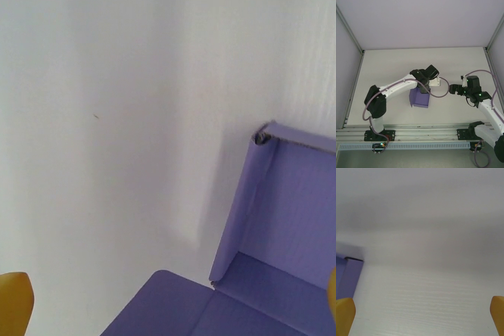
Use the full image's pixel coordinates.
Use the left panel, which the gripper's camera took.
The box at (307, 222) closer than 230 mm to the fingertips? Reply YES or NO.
YES
